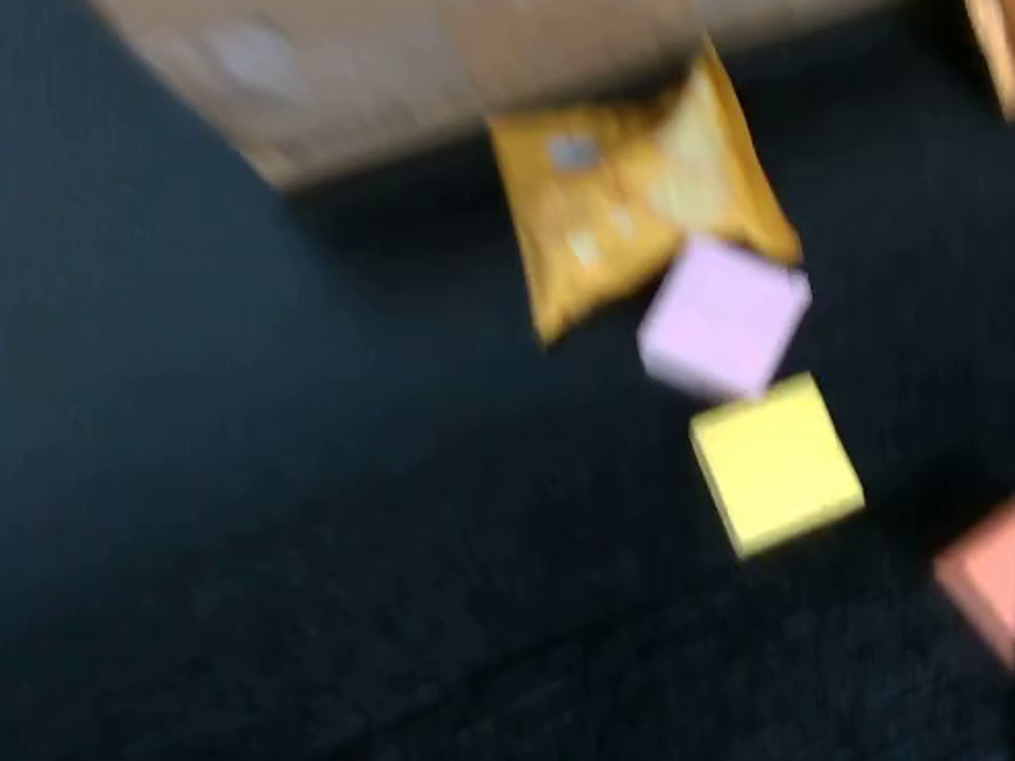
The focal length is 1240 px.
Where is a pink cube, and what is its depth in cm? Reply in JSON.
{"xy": [724, 317], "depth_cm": 34.3}
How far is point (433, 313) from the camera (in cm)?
37.0
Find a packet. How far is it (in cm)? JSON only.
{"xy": [608, 183], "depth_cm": 35.3}
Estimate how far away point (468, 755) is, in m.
0.337
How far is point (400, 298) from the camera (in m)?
0.372
